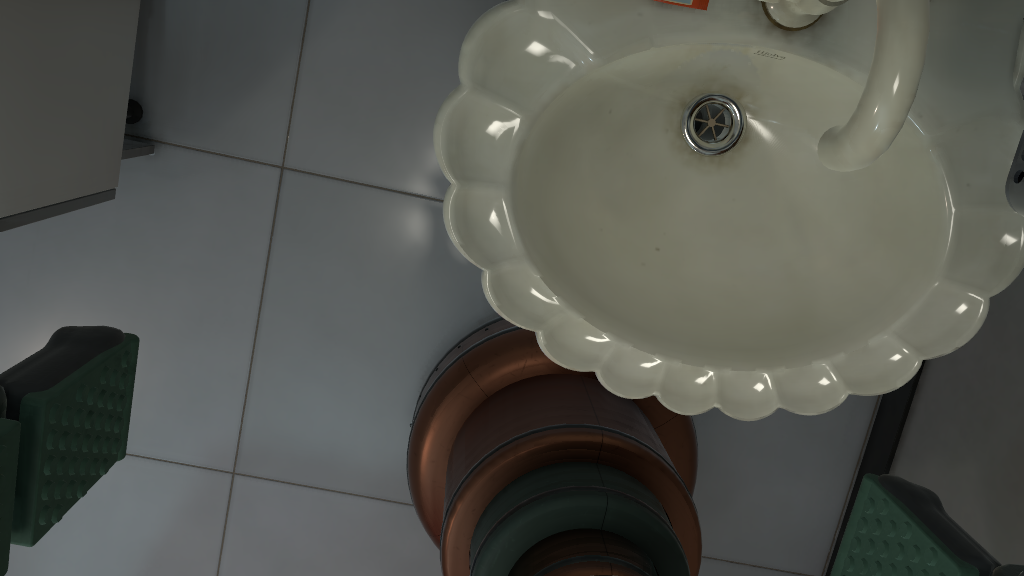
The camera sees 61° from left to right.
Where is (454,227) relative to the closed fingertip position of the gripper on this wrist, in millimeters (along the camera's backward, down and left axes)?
(-577, -85, 47)

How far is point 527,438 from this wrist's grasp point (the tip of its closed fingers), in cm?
107.1

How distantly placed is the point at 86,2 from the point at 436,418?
0.813 m

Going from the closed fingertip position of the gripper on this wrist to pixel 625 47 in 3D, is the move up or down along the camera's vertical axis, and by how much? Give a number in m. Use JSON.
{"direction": "up", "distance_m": 0.231}

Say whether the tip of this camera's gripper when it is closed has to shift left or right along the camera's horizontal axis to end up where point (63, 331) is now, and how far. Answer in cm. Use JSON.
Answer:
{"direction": "left", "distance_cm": 7.5}

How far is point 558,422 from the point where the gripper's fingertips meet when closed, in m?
1.101

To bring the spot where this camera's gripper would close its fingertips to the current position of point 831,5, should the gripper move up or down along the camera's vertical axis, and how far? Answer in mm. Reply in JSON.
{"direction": "up", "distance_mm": 240}

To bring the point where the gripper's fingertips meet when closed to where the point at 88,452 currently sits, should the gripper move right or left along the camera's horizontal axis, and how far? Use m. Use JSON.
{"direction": "left", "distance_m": 0.069}

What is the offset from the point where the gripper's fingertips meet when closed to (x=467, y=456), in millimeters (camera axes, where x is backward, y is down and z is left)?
(-1151, 221, 65)

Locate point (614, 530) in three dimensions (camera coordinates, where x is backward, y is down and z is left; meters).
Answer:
(-1.120, 0.311, -0.131)

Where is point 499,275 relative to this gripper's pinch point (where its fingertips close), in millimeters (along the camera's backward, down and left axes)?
(-594, -44, 9)

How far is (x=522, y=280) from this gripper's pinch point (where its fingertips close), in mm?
602

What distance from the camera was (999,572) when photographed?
0.450ft

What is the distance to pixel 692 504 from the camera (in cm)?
124.6

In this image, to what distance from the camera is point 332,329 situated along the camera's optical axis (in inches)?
64.69

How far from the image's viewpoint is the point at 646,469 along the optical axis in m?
1.224

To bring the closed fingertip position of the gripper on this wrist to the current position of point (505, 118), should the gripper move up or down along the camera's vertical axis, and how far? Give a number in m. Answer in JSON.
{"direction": "up", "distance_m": 0.176}

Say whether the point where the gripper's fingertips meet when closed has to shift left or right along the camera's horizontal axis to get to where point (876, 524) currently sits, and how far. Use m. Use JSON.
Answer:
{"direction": "right", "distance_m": 0.069}

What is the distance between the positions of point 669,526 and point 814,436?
0.701 m

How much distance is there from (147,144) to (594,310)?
1073mm
